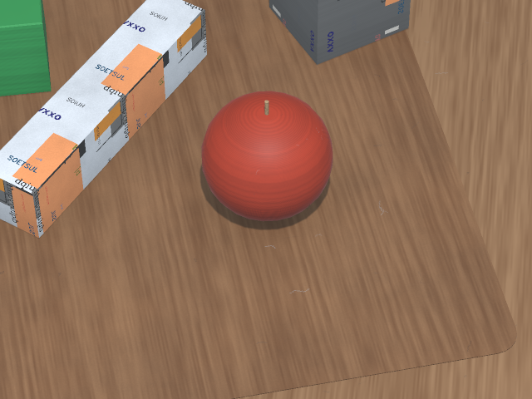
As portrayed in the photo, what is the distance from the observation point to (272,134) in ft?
3.672

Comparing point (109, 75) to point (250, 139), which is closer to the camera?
point (250, 139)

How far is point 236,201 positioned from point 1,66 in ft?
0.649

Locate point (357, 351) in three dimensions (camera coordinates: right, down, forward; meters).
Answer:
(0.054, 0.089, 1.103)

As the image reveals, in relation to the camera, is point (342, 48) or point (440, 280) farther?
point (342, 48)

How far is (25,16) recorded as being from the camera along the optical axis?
3.947ft

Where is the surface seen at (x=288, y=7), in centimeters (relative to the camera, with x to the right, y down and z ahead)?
(1.5, -12.9, 126.6)

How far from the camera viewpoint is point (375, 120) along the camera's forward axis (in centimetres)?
122.7

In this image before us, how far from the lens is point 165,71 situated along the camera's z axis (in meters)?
1.221

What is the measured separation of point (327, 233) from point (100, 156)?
0.500ft

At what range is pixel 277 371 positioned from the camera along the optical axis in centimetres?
109.4

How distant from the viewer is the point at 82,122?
1.168 metres

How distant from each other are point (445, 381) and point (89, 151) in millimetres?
266

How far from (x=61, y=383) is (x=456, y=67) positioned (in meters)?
0.357

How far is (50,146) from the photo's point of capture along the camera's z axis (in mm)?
1155

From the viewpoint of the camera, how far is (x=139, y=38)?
3.995 feet

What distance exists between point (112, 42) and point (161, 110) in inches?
2.19

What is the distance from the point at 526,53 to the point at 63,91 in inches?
12.40

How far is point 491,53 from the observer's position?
1268 millimetres

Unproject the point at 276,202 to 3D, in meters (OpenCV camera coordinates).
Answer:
(0.006, 0.002, 1.128)
